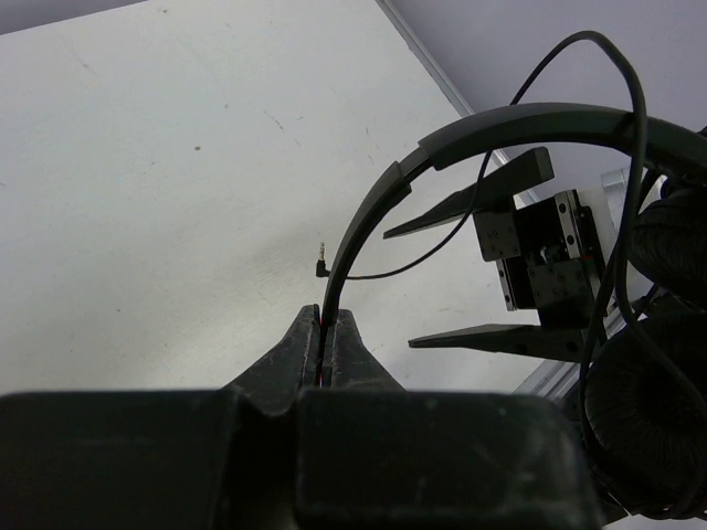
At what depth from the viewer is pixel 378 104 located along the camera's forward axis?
2.090 feet

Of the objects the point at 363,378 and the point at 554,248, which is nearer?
the point at 363,378

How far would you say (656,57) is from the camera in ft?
1.686

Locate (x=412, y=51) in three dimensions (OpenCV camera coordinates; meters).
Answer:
(0.109, -0.352, 0.695)

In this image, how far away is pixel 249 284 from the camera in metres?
0.502

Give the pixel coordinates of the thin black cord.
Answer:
[626,221]

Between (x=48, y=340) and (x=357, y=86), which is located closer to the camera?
(x=48, y=340)

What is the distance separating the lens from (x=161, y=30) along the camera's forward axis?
1.829 feet

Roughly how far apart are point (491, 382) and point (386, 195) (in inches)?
20.27

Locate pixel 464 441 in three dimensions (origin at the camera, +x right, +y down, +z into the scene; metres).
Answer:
(0.009, 0.013, 0.032)

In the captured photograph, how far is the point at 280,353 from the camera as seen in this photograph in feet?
0.333

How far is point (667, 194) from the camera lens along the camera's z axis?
133mm

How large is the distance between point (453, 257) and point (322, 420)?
0.587 metres

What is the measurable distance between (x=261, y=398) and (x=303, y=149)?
53.3 centimetres

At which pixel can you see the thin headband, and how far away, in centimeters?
(365,215), 11.6 centimeters

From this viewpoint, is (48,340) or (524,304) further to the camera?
(48,340)

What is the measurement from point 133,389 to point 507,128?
1.519 ft

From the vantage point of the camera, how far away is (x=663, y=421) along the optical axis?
154mm

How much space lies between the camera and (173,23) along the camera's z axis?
0.566m
